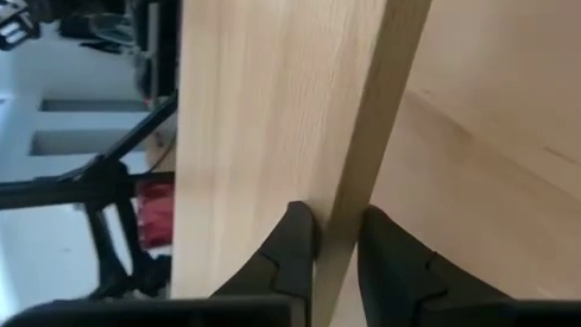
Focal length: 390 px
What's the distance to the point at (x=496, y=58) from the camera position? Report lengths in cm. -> It's roughly 19.5cm from the lens.
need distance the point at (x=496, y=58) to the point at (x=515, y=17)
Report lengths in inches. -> roughly 0.8in
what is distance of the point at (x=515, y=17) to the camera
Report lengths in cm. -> The depth is 18.5cm.
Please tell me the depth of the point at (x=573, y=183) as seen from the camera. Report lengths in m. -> That's 0.165m.
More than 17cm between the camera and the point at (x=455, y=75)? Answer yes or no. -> Yes
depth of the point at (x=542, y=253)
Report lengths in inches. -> 7.0in.
